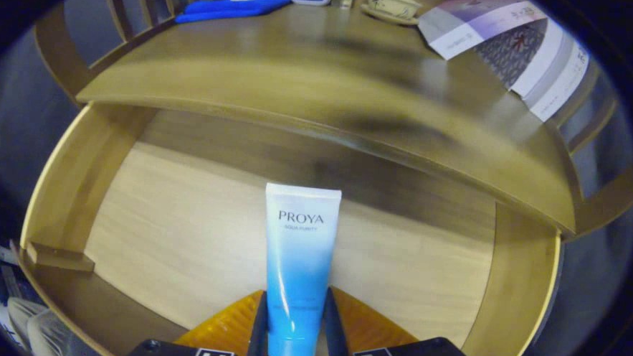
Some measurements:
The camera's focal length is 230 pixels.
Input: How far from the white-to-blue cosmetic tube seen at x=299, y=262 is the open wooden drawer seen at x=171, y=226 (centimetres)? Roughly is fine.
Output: Roughly 16 centimetres in a straight line.
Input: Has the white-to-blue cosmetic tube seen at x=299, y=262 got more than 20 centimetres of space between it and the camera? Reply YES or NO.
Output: NO.
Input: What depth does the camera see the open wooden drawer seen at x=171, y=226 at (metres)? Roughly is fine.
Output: Maybe 0.19 metres.
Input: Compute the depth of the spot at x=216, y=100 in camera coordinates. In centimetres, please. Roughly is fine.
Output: 13 centimetres or so.
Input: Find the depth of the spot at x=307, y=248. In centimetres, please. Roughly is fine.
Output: Roughly 11 centimetres.
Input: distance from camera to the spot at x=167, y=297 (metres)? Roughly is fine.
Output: Around 0.16 metres.
